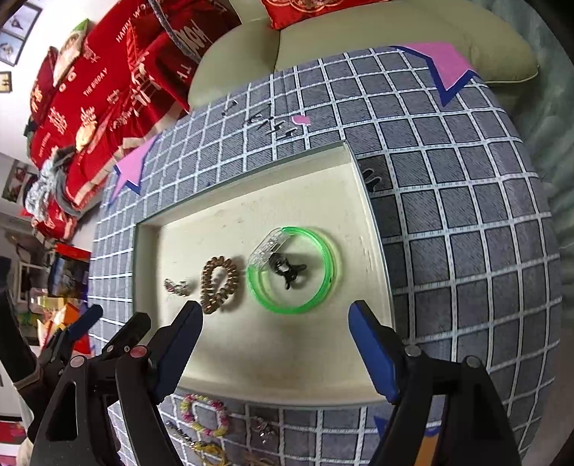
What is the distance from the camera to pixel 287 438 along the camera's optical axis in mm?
165

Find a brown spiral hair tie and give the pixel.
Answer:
[220,283]

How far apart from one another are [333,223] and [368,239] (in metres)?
0.035

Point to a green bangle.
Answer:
[330,269]

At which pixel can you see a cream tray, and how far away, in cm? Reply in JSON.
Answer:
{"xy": [281, 357], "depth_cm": 19.1}

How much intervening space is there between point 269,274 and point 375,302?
100mm

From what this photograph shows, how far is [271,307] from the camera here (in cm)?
20.0

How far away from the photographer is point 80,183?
3.423 ft

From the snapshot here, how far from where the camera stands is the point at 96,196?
1.271 metres

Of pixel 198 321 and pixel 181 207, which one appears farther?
pixel 181 207

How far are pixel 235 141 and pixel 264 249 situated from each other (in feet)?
0.525

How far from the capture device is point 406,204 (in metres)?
0.187

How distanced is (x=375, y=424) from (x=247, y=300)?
173 mm

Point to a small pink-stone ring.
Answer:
[177, 287]

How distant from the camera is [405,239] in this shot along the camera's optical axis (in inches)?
7.12

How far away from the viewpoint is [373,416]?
0.480ft

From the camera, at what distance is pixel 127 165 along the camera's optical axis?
0.421 meters

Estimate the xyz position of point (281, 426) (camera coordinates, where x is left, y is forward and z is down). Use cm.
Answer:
(0.3, 17.2, 19.1)

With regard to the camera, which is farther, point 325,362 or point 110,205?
point 110,205

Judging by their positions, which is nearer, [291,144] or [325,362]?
[325,362]

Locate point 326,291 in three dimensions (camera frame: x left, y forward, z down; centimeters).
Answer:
(-3.3, 18.9, 4.9)
